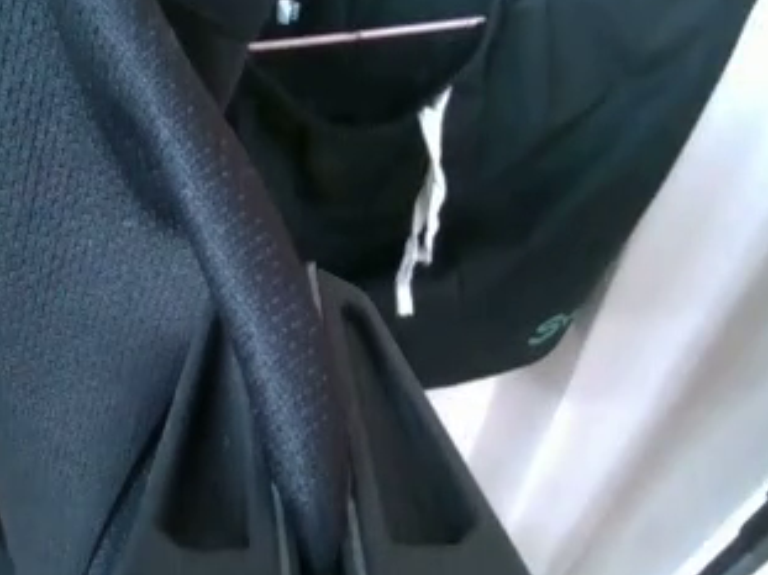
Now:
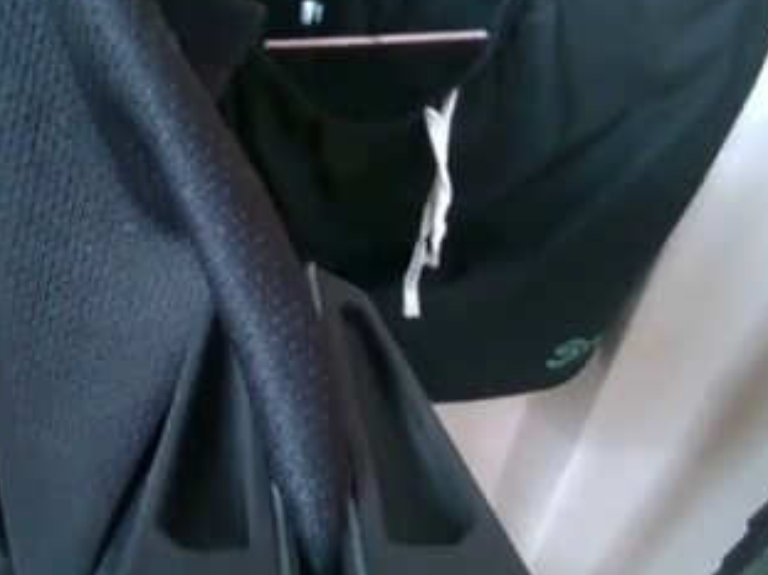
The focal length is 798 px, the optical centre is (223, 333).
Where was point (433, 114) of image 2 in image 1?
[425, 109]
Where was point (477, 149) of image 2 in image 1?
[465, 142]
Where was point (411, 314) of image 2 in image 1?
[405, 312]
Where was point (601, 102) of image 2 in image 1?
[586, 84]
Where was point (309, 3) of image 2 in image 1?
[286, 2]
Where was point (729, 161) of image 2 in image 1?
[703, 132]
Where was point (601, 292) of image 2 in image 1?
[582, 271]
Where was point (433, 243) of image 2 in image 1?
[426, 239]
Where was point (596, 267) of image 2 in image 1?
[580, 248]
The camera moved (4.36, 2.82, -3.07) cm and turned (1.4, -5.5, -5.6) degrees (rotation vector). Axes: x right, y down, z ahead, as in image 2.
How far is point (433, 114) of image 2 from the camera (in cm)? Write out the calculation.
Same point in image 1: (425, 109)
Lens distortion: small
Without the rotation = (425, 109) rotated by (-1.4, 5.5, 5.6) degrees = (528, 148)
Disparity in x = 528 − 433 = 95 px
Pixels from centre = 528 − 223 = 305 px
Depth = (focal length × move right − pixels from centre × move ahead) ÷ disparity = (798 × 4.36 − 305 × (-3.07)) ÷ 95 = (3479.28 − (-936.35)) ÷ 95 = 4415.63 ÷ 95 = 46.5 cm
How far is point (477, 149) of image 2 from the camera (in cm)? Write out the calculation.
Same point in image 1: (465, 142)
Lens distortion: small
Without the rotation = (465, 142) rotated by (-1.4, 5.5, 5.6) degrees = (567, 185)
Disparity in x = 567 − 477 = 90 px
Pixels from centre = 567 − 223 = 344 px
Depth = (focal length × move right − pixels from centre × move ahead) ÷ disparity = (798 × 4.36 − 344 × (-3.07)) ÷ 90 = (3479.28 − (-1056.08)) ÷ 90 = 4535.36 ÷ 90 = 50.4 cm
